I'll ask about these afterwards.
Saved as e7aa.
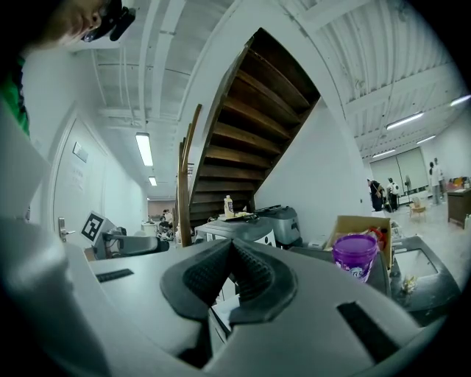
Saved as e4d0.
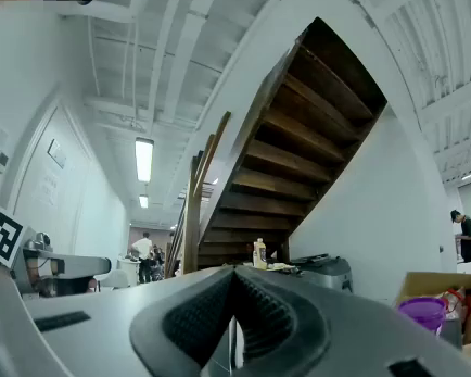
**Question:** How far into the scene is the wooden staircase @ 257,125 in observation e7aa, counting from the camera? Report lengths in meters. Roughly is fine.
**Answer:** 1.2 m

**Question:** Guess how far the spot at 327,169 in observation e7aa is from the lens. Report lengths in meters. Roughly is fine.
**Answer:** 1.2 m

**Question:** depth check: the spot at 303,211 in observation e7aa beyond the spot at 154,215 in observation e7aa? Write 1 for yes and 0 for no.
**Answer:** 0

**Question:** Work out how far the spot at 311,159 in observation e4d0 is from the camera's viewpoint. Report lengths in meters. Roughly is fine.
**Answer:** 1.6 m

